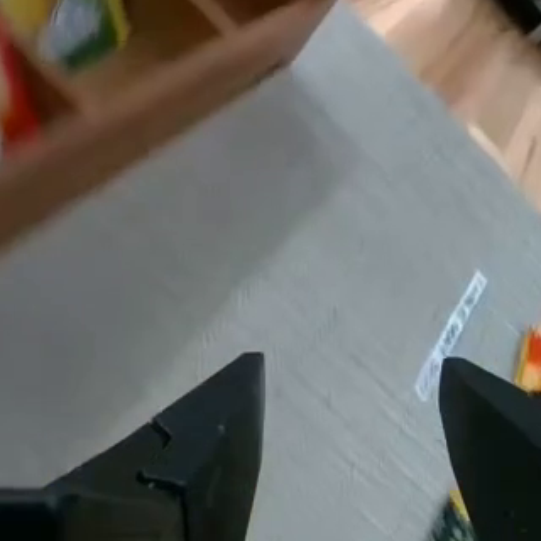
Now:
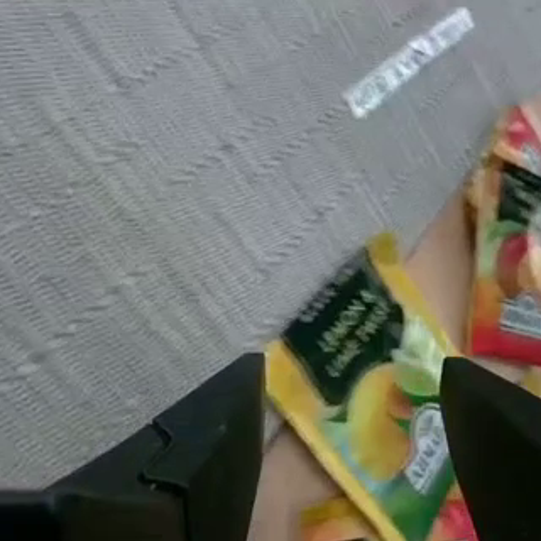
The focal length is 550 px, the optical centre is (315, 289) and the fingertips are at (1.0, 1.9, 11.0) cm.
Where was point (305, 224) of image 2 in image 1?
[408, 496]
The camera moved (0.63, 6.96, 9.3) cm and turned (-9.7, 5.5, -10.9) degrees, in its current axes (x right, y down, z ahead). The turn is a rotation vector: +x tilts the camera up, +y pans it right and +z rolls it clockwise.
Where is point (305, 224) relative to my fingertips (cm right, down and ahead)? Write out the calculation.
Same point in image 1: (408, 496)
Lens distortion: small
Corrected for the turn = (408, 496) rotated by (9.7, -5.5, 10.9) degrees = (322, 402)
Parallax in y = 402 - 224 = 178 px
Pixels from centre = 402 - 289 = 113 px
Depth = (focal length * move down - pixels from centre * move ahead) / parallax = (550 * 6.96 - 113 * 9.3) / 178 = (3828 - 1050.9) / 178 = 2777.1 / 178 = 15.6 cm
Right of the camera = (x - centre x) * depth / focal length = (305 - 315) * 15.6 / 550 = -0.3 cm
Down from the camera = (y - centre y) * depth / focal length = (224 - 289) * 15.6 / 550 = -1.8 cm
Offset = (right, down, depth) - fingertips = (-0.3, -1.8, 15.6) - (1.0, 1.9, 11.0) = (-1.3, -3.7, 4.6) cm
Is that point where the fingertips would close? no
